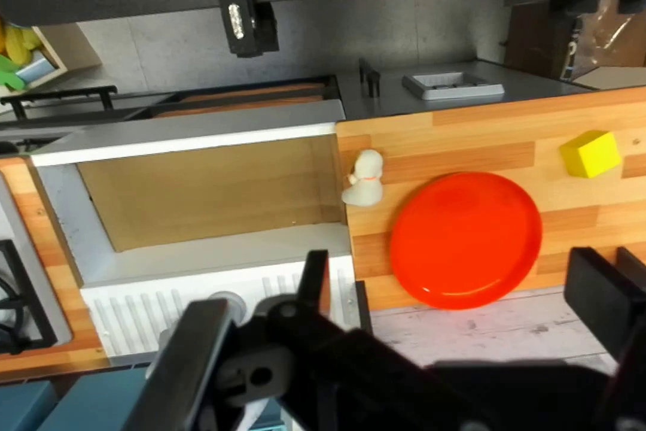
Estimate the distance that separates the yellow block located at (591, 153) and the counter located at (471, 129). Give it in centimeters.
About 12.7 cm.
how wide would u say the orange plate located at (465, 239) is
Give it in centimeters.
roughly 17.6 cm
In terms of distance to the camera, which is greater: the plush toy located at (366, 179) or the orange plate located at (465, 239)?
The more distant is the orange plate.
